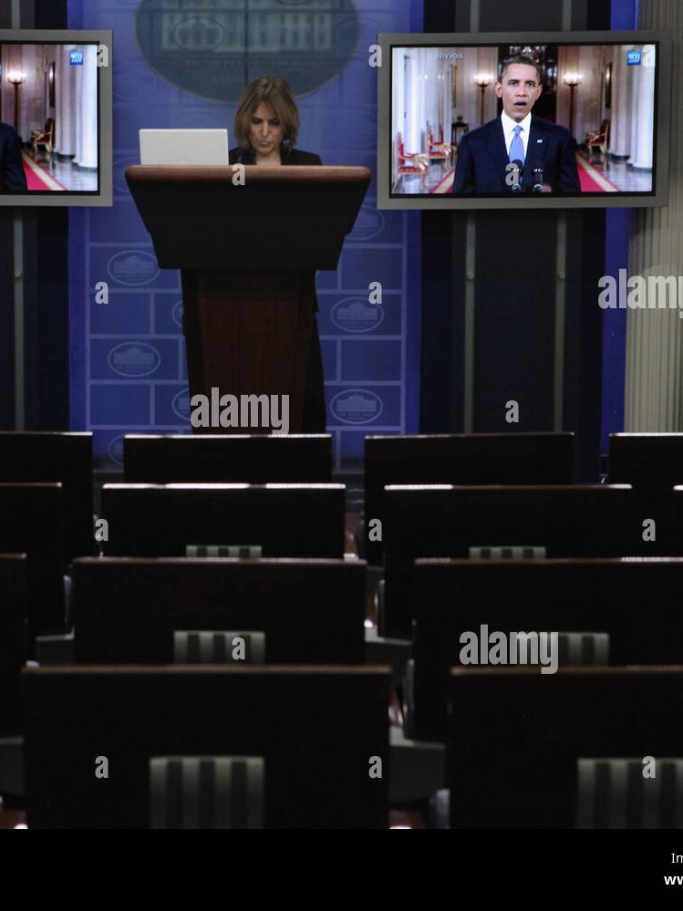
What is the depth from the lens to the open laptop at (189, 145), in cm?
446.1
